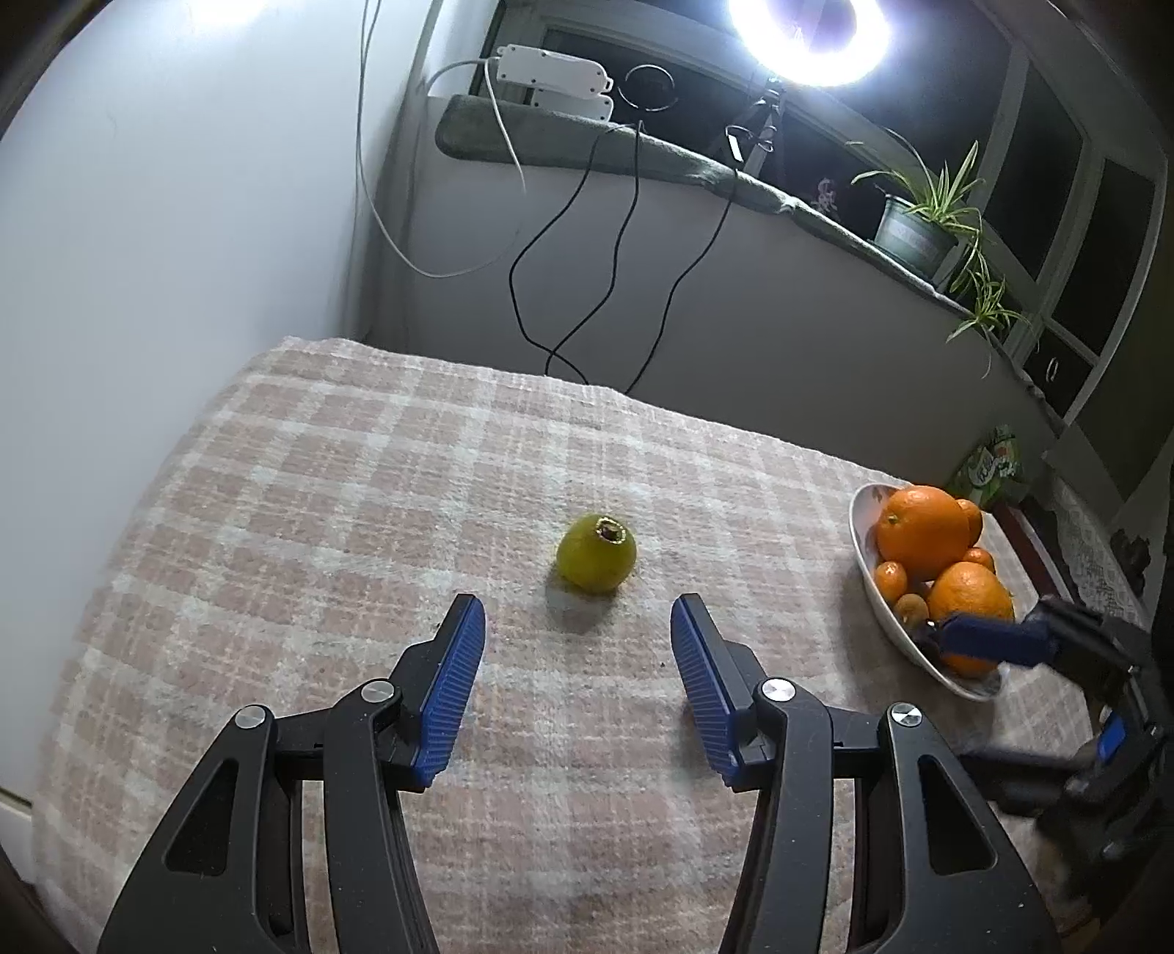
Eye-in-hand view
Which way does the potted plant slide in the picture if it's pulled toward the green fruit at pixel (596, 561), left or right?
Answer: left
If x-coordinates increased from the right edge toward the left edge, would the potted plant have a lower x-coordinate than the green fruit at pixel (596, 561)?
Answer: yes
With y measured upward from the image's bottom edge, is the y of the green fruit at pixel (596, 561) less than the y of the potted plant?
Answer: yes
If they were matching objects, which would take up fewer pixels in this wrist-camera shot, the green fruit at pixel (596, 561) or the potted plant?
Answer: the potted plant
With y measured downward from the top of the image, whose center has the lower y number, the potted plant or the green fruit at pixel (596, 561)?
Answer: the potted plant
